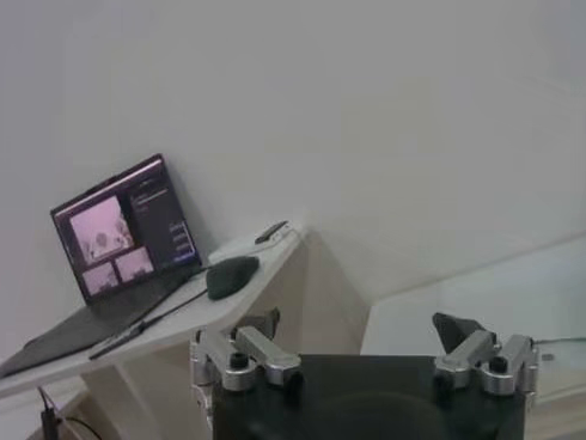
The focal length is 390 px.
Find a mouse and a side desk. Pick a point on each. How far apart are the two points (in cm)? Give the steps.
Mouse: pixel (231, 275), depth ~ 56.9 cm
Side desk: pixel (229, 313), depth ~ 49.6 cm
Gap across the image ~ 4.2 cm
Depth gap = 56.9 - 49.6 = 7.3 cm
Distance = sqrt(gap across the image**2 + depth gap**2) = sqrt(4.2**2 + 7.3**2) = 8.4 cm
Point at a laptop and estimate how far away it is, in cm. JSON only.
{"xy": [120, 258], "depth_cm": 88.2}
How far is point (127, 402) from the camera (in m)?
0.86
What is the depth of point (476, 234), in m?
0.73
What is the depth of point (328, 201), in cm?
77.3
